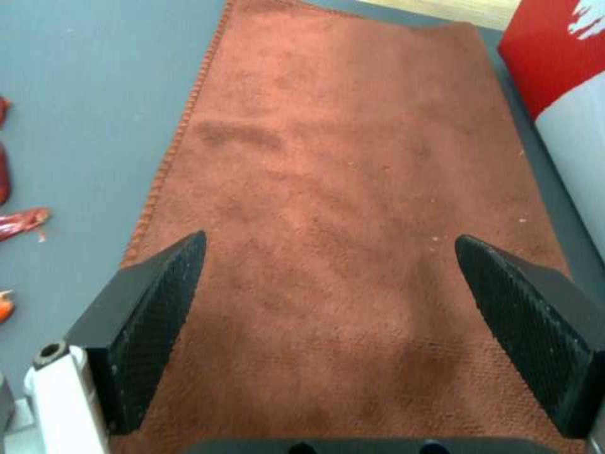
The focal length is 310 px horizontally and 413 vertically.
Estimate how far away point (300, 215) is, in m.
0.153
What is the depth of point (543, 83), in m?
0.188
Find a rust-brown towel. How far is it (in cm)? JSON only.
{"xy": [343, 144], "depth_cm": 18.1}
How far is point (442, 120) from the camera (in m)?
0.200
